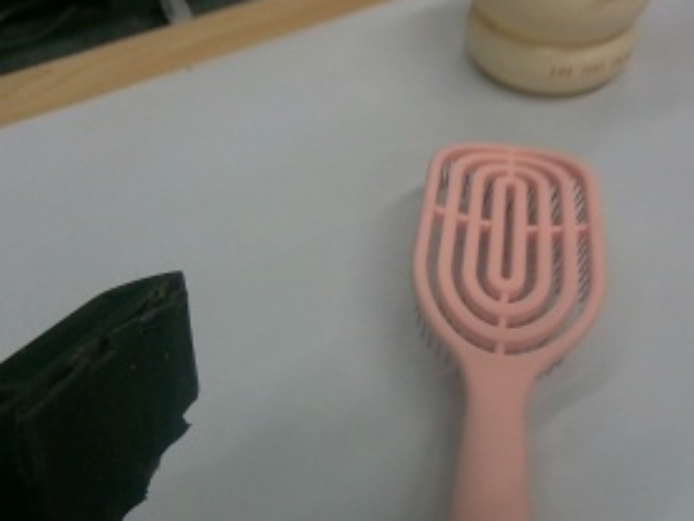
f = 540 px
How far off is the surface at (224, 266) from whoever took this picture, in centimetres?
25.7 centimetres.
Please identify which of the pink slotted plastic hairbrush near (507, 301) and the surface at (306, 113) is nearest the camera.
The pink slotted plastic hairbrush near (507, 301).
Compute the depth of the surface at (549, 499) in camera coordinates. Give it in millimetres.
178 millimetres.
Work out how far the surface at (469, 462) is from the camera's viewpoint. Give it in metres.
0.166 metres.
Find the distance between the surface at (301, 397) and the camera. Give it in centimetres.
21.3 centimetres.
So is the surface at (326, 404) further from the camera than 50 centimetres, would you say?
Nope.
